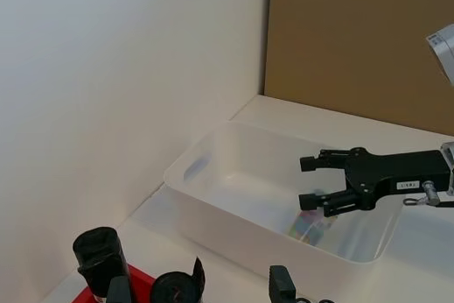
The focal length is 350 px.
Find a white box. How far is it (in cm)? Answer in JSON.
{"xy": [234, 185], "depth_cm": 64.9}
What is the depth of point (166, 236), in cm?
57.5
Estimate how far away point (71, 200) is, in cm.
49.3
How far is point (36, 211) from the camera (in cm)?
44.8
